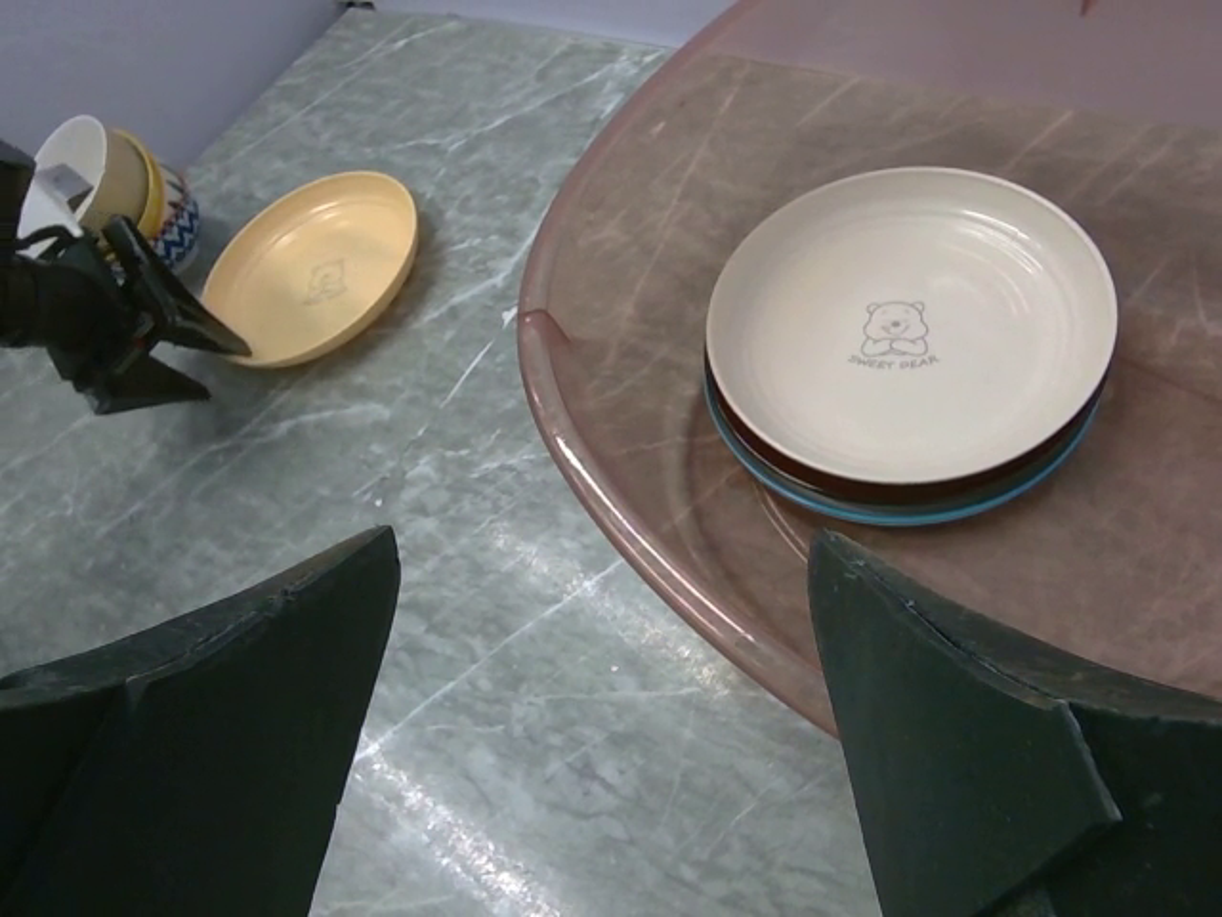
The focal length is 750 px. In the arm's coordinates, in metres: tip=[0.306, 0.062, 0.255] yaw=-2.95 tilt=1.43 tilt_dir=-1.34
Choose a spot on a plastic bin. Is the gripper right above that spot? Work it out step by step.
Plastic bin: at (631, 535)
Spot straight below the gripper: (769, 757)
Error right in the image ≈ -0.019 m
Error up in the image ≈ 0.043 m
Image right, in the arm's axes = (cos(yaw), sin(yaw)) = (cos(-2.95), sin(-2.95)) = (-0.982, -0.190)
Image up, in the arm's axes = (-sin(yaw), cos(yaw)) = (0.190, -0.982)
Move = error right × image right + error up × image up = -0.019 × (-0.982, -0.190) + 0.043 × (0.190, -0.982) = (0.027, -0.039) m
New position = tip + move = (0.306, 0.062) + (0.027, -0.039) = (0.333, 0.023) m
Length of the move = √(0.027² + (-0.039)²) = 0.047 m
Lined up (within 0.02 m)? 0.047 ≥ 0.02, so no
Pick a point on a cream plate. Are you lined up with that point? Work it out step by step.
Cream plate: at (913, 316)
Spot straight below the gripper: (769, 757)
Error right in the image ≈ 0.102 m
Error up in the image ≈ 0.210 m
Image right, in the arm's axes = (cos(yaw), sin(yaw)) = (cos(-2.95), sin(-2.95)) = (-0.982, -0.190)
Image up, in the arm's axes = (-sin(yaw), cos(yaw)) = (0.190, -0.982)
Move = error right × image right + error up × image up = 0.102 × (-0.982, -0.190) + 0.210 × (0.190, -0.982) = (-0.060, -0.226) m
New position = tip + move = (0.306, 0.062) + (-0.060, -0.226) = (0.246, -0.164) m
Length of the move = √((-0.060)² + (-0.226)²) = 0.234 m
Lined up (within 0.02 m)? 0.234 ≥ 0.02, so no
